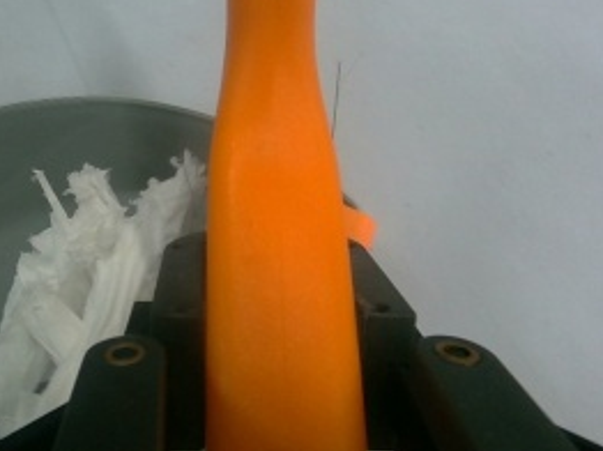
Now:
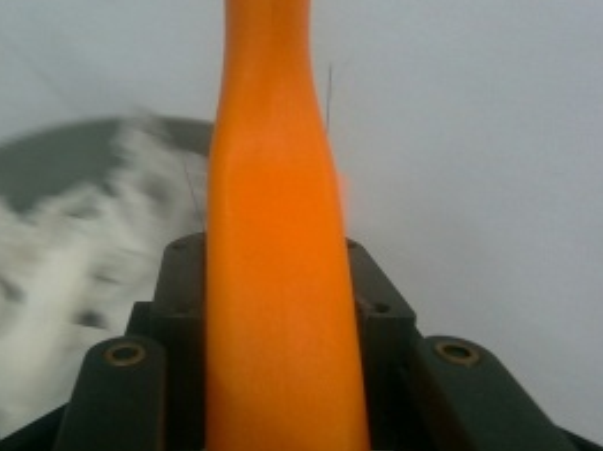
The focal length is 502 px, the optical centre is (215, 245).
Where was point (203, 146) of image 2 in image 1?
hidden
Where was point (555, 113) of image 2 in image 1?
out of view
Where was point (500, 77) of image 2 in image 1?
out of view
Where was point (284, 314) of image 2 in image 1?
moved
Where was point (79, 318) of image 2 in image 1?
hidden
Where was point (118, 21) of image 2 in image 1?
[205, 78]
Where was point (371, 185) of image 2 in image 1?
hidden
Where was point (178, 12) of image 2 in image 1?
hidden
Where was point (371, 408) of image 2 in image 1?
on the gripper
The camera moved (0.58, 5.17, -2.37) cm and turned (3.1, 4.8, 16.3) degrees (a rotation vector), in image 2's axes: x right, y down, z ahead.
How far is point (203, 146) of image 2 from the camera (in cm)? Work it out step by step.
Match in image 1: hidden, so can't triangulate
Depth by eye ≈ 18.8 cm
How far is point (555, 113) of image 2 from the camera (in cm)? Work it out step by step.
Match in image 1: out of view, so can't triangulate
Depth by eye ≈ 17.3 cm
